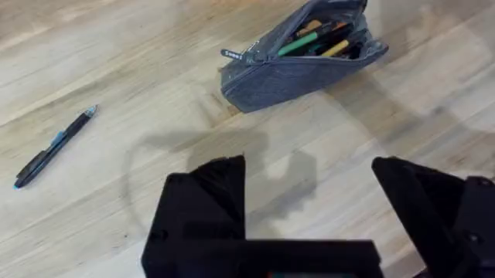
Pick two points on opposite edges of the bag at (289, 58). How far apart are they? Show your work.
Physical size ≈ 24.0 cm
Edge pixels: (223, 94), (365, 18)
Size in the image = √((365 − 223)² + (94 − 18)²) = 161 px
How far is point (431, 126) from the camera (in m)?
0.462
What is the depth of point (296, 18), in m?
0.341
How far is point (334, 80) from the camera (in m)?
0.393
